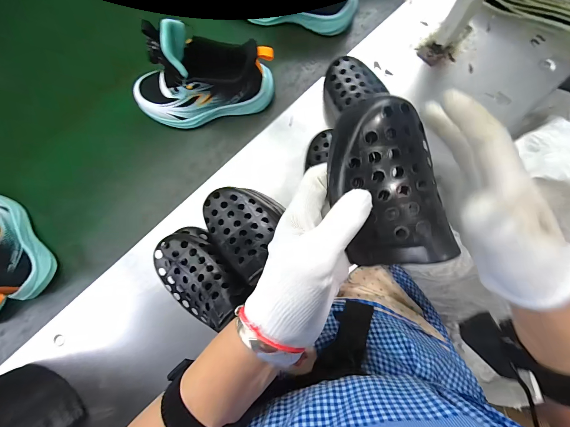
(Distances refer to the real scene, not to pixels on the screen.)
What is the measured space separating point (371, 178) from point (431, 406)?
0.543 feet

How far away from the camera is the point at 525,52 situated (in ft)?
1.194

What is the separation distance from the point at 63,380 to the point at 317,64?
59.6 cm

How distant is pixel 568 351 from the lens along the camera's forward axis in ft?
0.613

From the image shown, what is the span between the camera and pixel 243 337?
18.5 centimetres

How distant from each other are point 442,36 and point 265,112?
10.27 inches

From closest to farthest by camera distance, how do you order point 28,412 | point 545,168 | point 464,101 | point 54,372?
1. point 464,101
2. point 545,168
3. point 28,412
4. point 54,372

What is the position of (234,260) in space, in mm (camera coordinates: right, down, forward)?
(-54, 50, 290)

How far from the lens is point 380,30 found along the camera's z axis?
406mm

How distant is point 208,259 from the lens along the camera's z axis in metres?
0.312

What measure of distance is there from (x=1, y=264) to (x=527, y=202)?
1.884 feet

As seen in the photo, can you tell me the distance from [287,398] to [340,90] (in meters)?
0.342

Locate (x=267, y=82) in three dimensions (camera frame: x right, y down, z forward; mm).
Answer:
(-25, -191, 395)

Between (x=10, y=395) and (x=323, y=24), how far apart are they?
0.674m

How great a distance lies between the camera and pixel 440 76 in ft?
1.290

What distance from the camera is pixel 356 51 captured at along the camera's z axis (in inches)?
15.96

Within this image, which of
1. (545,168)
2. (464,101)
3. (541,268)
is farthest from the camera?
(545,168)

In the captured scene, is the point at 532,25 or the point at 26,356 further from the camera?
the point at 26,356

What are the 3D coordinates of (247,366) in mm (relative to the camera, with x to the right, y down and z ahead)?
(-25, 103, 183)

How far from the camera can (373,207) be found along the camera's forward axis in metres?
0.190

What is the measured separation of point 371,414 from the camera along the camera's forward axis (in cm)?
19.2

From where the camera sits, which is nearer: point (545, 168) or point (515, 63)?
point (545, 168)

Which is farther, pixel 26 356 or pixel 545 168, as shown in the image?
pixel 26 356
